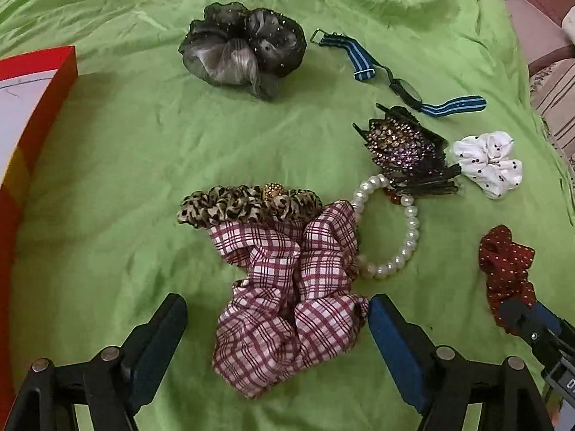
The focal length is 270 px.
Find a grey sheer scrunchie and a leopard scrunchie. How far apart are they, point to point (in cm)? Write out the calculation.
Grey sheer scrunchie: pixel (241, 48), depth ~ 15.9 cm
Leopard scrunchie: pixel (236, 202), depth ~ 10.6 cm
Gap in the image plane ~ 11.3 cm
Depth gap = 15.9 - 10.6 = 5.3 cm
Total distance = sqrt(gap in the image plane**2 + depth gap**2) = sqrt(11.3**2 + 5.3**2) = 12.5 cm
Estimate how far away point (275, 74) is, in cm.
17.2
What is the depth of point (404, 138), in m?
0.150
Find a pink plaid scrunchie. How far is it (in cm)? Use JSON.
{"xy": [288, 290], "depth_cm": 10.5}
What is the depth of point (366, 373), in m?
0.120
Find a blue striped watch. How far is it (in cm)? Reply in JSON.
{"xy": [407, 95], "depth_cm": 24.9}
